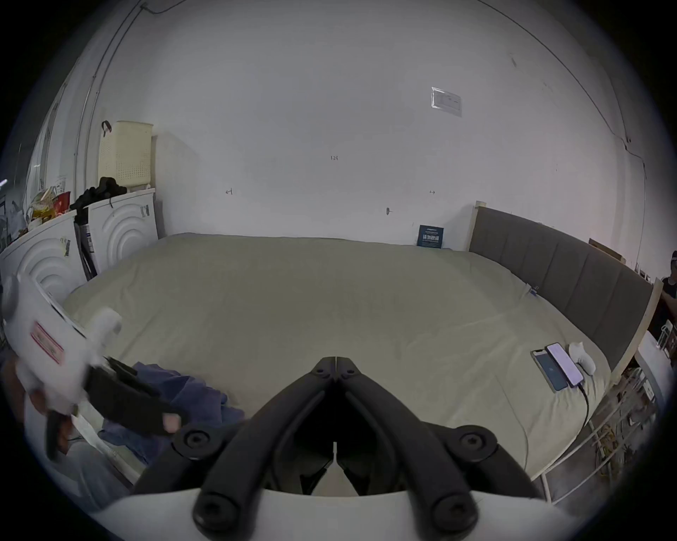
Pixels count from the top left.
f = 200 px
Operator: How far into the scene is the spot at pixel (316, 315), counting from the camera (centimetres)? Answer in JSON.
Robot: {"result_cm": 46.7}
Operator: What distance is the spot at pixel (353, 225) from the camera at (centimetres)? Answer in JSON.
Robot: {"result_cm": 118.0}
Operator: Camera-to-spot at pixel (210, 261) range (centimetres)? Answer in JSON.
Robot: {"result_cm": 70.2}
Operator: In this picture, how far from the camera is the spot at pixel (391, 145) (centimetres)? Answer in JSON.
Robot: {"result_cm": 98.7}
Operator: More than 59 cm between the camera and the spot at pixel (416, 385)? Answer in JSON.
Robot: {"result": false}
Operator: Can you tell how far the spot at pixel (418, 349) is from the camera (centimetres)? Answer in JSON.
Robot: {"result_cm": 38.0}
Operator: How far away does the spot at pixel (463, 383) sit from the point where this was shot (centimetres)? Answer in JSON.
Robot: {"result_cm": 29.4}
